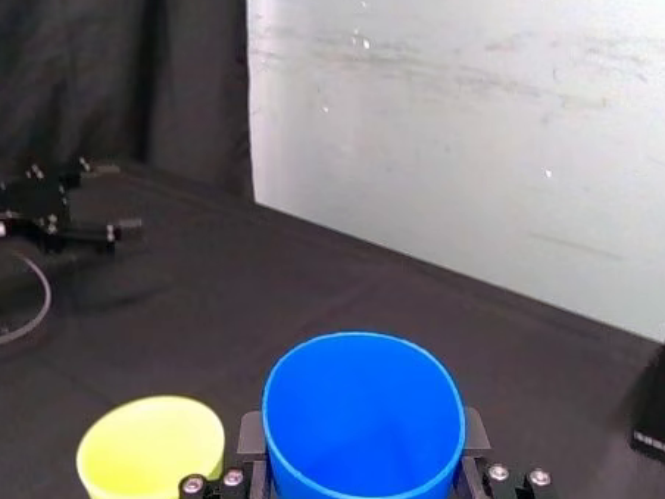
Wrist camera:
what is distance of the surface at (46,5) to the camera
~0.790 m.
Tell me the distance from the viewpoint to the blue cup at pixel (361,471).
~0.202 m.
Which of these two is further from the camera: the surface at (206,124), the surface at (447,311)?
The surface at (206,124).
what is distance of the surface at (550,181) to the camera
~0.768 m.
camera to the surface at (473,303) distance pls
~0.537 m.
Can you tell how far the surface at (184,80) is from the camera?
~0.962 m.
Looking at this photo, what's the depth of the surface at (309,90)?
~1.008 m.
